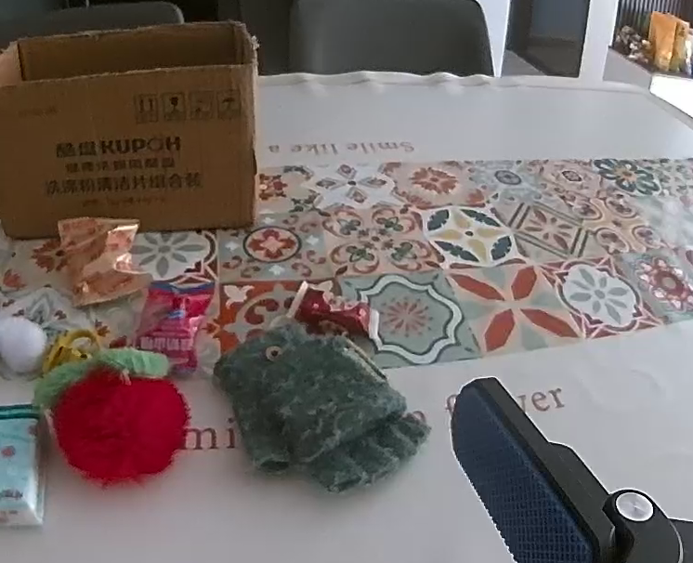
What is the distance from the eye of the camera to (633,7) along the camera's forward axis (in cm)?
248.3

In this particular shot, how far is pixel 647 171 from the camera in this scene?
664 mm

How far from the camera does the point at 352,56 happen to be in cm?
88.8

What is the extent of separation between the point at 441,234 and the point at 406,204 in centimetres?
5.5

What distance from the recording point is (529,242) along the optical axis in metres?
0.52

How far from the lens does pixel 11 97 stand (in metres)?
0.36

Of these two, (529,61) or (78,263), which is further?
(529,61)

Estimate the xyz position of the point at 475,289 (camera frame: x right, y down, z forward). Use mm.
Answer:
(105, 8, 459)

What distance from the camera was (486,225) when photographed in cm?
53.3

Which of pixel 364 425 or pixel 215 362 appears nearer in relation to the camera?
pixel 364 425

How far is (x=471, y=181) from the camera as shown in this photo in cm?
60.1

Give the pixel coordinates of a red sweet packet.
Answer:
[174,315]

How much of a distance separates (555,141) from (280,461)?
58.0cm

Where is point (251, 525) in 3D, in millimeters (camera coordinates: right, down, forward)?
(-45, 131, 285)

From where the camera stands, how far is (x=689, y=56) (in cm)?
234.1

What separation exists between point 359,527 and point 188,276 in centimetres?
24.2

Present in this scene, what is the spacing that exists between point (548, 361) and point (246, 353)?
21.7cm

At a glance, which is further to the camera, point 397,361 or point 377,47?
point 377,47
